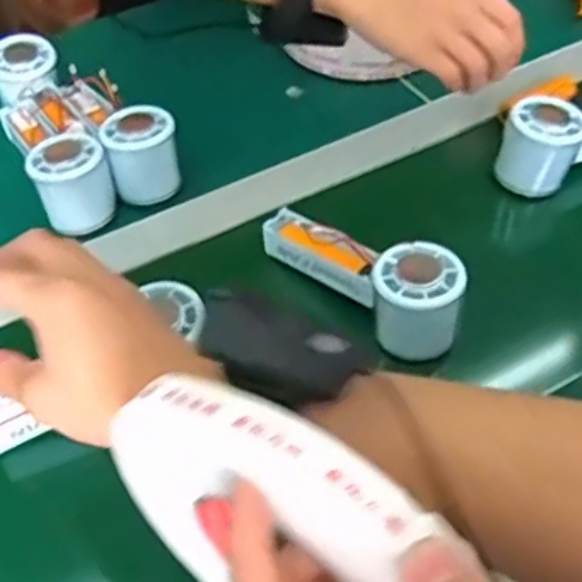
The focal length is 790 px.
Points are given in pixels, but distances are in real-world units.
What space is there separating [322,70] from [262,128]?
7.6 cm

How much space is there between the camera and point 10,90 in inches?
25.65

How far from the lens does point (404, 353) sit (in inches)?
20.90

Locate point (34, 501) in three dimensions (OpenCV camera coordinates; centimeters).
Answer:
(-19.4, 15.9, 58.8)

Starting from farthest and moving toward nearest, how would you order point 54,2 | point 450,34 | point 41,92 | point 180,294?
1. point 54,2
2. point 41,92
3. point 450,34
4. point 180,294

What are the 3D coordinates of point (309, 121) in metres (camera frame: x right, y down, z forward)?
(0.017, -0.155, 0.726)

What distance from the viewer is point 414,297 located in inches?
19.56

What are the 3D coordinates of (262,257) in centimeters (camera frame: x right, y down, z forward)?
(-2.2, -2.4, 58.8)

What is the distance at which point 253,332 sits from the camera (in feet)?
1.078

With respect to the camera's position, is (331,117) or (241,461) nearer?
(241,461)

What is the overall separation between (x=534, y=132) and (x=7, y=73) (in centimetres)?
42.6

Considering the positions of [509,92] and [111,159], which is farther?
[509,92]

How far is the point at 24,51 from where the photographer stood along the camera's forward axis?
0.681 meters

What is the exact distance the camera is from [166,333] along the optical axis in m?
0.407

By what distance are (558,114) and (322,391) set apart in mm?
397

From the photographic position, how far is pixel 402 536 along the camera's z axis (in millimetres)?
220

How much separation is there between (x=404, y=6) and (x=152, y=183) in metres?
0.227

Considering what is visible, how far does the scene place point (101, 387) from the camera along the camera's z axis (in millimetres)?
377

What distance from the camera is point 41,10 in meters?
1.276

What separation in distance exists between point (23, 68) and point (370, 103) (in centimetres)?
30.7

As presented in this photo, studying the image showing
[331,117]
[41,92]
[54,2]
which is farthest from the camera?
[54,2]

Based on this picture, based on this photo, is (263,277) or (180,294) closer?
(180,294)

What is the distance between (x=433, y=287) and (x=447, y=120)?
228mm
